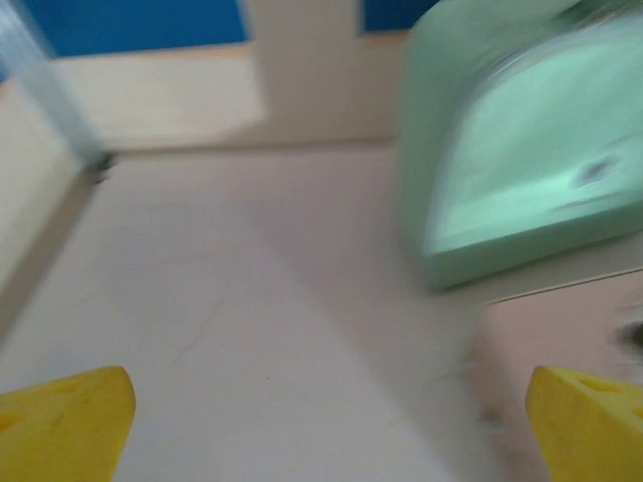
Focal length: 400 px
Does the point at (279, 366) sit beyond the 80cm mark from the camera?
no
Would you say the point at (470, 448) sits under 50cm away from the camera?
yes
Can you tell how far the point at (210, 252) is from the camera (centimetres)? Reply in plain English.
I'd estimate 43.5cm.
Can you tell how far the point at (591, 283) is from the camera (centimetres)? Reply in plain English.
Maybe 26.8cm.
Which has more distance from the camera: the point at (178, 321) or the point at (374, 403)? Reply in plain English.
Farther: the point at (178, 321)
the camera and the point at (134, 141) more than 92cm apart?
no
